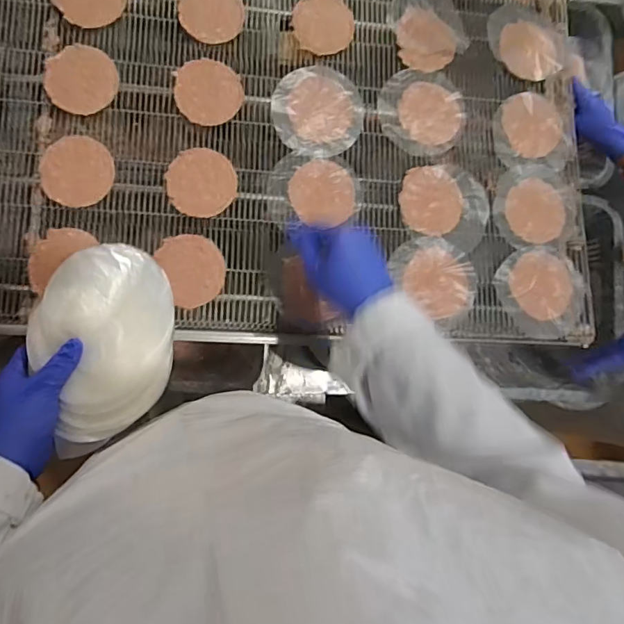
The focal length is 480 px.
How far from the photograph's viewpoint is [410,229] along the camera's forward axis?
65.0cm

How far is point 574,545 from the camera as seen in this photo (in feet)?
0.658

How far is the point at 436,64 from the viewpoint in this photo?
0.671m

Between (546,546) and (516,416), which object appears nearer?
(546,546)

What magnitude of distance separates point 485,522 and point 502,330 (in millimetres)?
505

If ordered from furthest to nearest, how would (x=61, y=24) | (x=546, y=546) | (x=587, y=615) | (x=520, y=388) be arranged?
(x=520, y=388)
(x=61, y=24)
(x=546, y=546)
(x=587, y=615)

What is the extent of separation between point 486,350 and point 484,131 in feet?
1.682

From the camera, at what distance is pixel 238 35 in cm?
59.7

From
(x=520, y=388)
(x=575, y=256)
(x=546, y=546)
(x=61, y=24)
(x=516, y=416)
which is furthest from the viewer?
(x=520, y=388)

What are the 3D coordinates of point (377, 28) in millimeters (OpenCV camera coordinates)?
(89, -394, 657)

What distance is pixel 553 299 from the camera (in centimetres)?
69.8

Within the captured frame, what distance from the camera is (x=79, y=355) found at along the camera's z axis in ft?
1.437

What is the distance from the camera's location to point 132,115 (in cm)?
56.0

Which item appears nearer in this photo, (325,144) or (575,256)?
(325,144)

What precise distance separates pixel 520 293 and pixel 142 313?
1.618ft

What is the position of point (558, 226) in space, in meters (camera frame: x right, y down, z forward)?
(0.328, -0.120, 0.705)

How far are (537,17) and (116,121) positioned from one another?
0.641 m

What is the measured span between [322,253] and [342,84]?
287 mm

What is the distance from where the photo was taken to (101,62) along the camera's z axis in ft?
1.782

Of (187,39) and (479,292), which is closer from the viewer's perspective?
(187,39)

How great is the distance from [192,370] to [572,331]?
55.2 cm

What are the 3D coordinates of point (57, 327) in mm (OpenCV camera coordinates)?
(-244, 15, 437)

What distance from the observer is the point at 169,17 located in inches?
22.64
